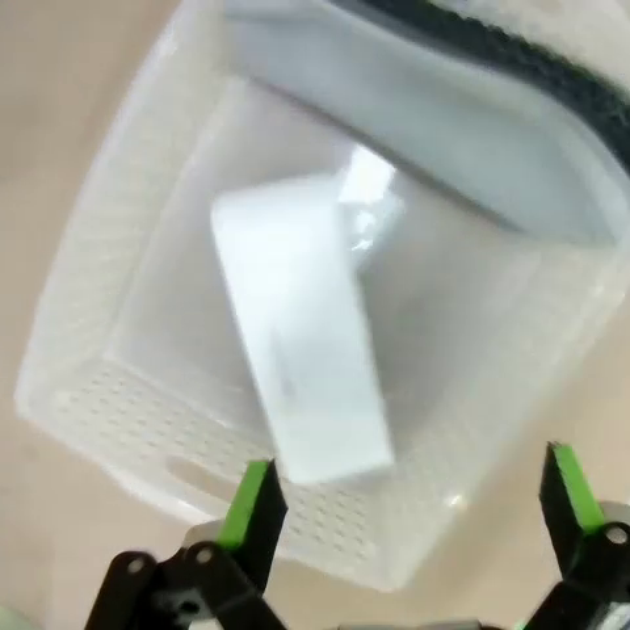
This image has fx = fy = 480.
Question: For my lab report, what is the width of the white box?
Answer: Roughly 5.1 centimeters

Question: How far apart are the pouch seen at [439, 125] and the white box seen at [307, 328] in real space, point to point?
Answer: Roughly 9.5 centimeters

